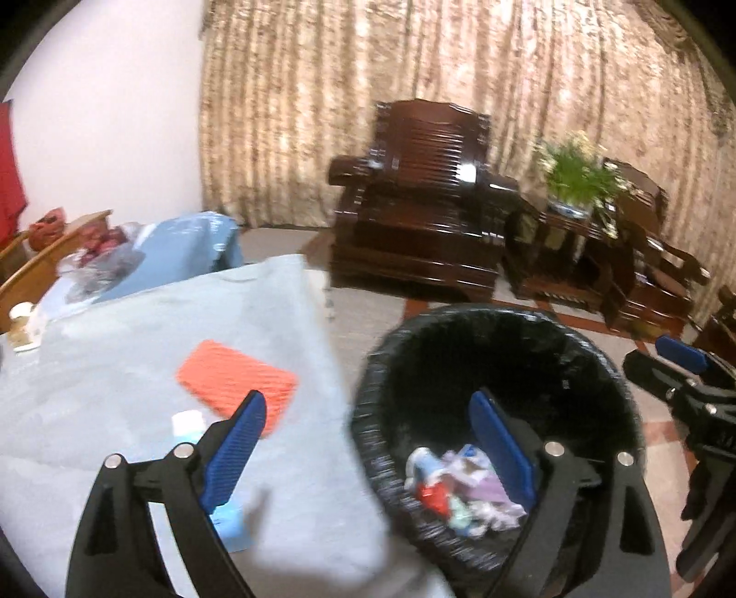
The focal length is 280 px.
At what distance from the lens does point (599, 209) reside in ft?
3.50

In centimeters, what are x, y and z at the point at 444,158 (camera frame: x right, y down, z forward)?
(44.3, -90.6, 143.2)

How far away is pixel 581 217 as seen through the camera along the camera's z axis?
110.3cm

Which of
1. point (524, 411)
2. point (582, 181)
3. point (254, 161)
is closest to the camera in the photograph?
point (524, 411)

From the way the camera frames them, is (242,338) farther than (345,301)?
No

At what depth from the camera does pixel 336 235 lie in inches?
48.67

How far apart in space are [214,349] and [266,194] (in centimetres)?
204.2

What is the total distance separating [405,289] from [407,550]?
128.6cm

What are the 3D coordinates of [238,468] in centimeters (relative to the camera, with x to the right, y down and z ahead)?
(-4.4, 5.2, 7.8)

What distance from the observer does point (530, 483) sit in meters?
0.06

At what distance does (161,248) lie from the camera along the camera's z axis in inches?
22.90

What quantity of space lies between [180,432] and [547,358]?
1.436ft

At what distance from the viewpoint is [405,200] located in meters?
1.52

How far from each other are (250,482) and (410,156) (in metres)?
1.70

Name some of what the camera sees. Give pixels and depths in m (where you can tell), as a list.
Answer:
- blue tube (231, 526)
- bin (598, 363): 0.275 m
- orange net (237, 384)

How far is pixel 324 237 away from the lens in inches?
75.21

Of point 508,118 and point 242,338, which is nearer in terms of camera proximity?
point 242,338

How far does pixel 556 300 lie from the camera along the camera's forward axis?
1371mm
